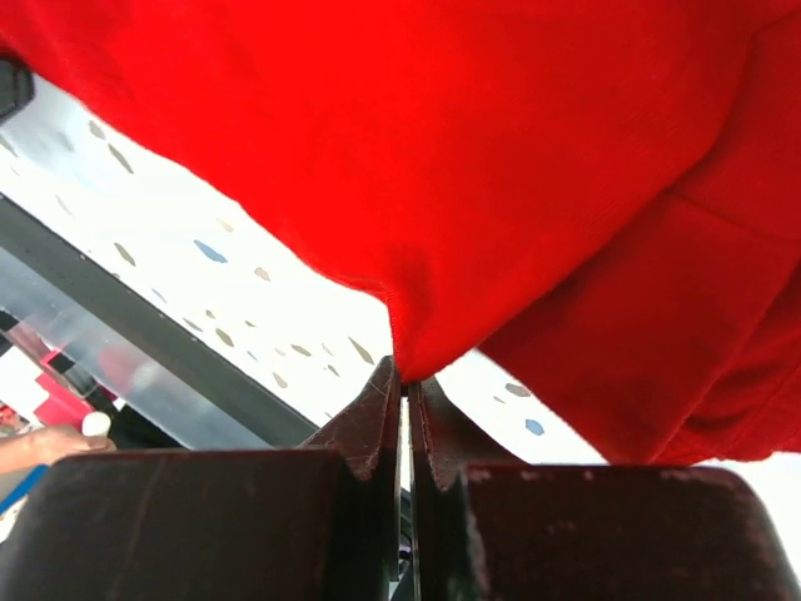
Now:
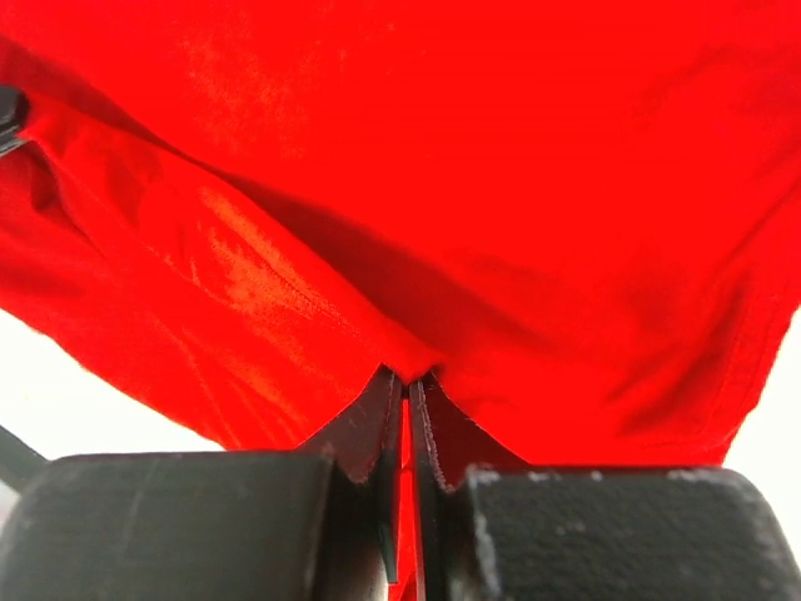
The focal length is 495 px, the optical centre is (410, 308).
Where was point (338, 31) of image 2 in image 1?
out of view
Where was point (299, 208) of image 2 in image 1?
out of view
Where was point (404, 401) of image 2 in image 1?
on the gripper
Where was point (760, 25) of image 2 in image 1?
out of view
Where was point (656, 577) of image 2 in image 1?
on the gripper
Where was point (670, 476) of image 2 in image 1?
on the gripper
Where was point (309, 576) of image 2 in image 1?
on the gripper
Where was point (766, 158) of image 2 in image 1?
out of view
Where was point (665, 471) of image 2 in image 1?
on the gripper
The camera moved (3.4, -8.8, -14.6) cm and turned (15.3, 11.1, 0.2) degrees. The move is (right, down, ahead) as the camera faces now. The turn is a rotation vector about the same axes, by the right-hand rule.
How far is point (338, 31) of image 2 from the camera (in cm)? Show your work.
In image 1: out of view, so can't triangulate
Depth by eye ≈ 13.0 cm
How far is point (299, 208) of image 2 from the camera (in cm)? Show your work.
In image 1: out of view, so can't triangulate
Depth by eye ≈ 16.4 cm
